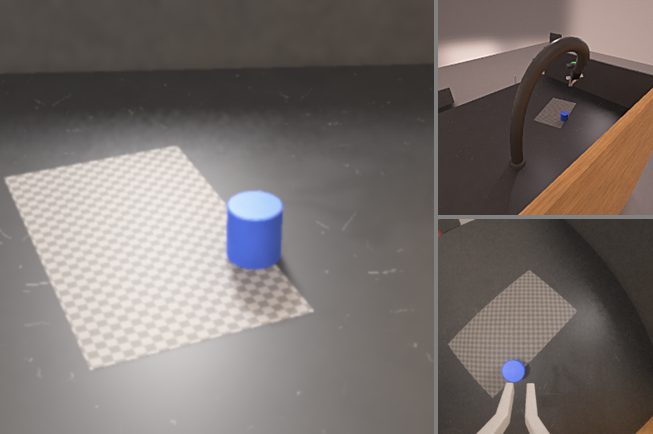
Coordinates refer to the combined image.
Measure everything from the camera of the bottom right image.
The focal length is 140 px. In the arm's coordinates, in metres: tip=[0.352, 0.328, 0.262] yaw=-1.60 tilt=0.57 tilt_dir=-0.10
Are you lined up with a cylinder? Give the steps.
Cylinder: at (513, 370)
Spot straight below the gripper: (525, 369)
Offset right in the image ≈ -0.026 m
Offset up in the image ≈ -0.002 m
Image right, in the arm's axes = (cos(yaw), sin(yaw)) = (cos(-1.60), sin(-1.60)) = (-0.029, -1.000)
Image up, in the arm's axes = (-sin(yaw), cos(yaw)) = (1.000, -0.029)
Move = offset right * image right + offset up * image up = -0.026 * (-0.029, -1.000) + (-0.002) * (1.000, -0.029) = (-0.001, 0.026) m
New position = tip + move = (0.352, 0.328) + (-0.001, 0.026) = (0.351, 0.354) m
Length of the move = sqrt((-0.001)^2 + 0.026^2) = 0.026 m
Lined up (within 0.02 m)? 0.026 >= 0.02, so no
